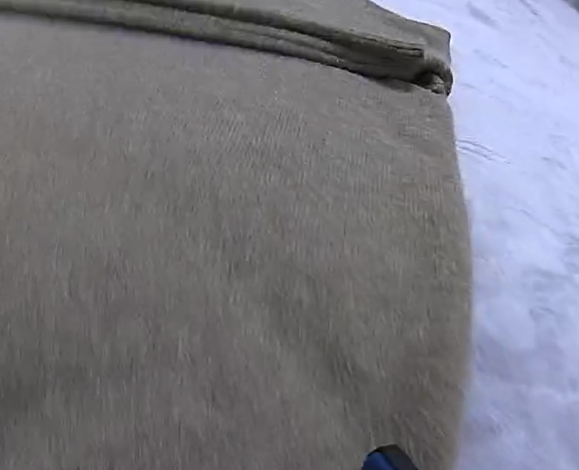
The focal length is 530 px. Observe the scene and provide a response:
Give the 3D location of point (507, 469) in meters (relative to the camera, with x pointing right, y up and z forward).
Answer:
(0.052, -0.049, 0.105)

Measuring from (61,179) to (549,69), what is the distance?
485 millimetres

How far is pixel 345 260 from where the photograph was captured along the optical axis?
0.132m

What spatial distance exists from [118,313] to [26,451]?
3.6 centimetres

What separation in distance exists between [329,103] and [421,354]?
114 mm

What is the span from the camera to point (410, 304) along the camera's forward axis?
5.00 inches

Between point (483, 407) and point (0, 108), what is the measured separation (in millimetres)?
164

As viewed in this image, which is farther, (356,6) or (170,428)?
(356,6)

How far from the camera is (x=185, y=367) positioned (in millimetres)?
102

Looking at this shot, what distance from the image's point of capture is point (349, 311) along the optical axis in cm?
12.1

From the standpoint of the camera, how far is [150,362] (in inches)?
3.96

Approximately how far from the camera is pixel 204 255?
12.3cm

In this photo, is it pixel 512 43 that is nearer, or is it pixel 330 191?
pixel 330 191

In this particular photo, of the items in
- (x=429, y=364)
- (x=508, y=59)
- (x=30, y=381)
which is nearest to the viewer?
(x=30, y=381)

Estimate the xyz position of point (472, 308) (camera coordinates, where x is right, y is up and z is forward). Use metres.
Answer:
(0.051, -0.018, 0.140)

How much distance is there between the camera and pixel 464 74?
344 mm

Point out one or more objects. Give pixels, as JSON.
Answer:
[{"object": "folded band", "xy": [154, 9]}]

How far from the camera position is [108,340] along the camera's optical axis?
0.331ft
